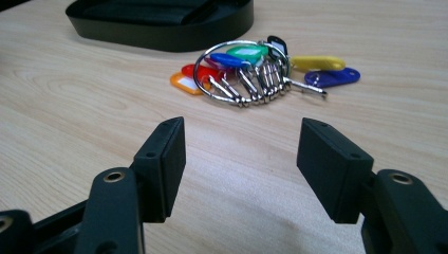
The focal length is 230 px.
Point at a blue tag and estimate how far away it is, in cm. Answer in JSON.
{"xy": [321, 78], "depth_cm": 19.1}
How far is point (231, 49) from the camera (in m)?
0.238
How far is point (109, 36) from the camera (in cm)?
29.9
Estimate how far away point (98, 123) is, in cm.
19.5
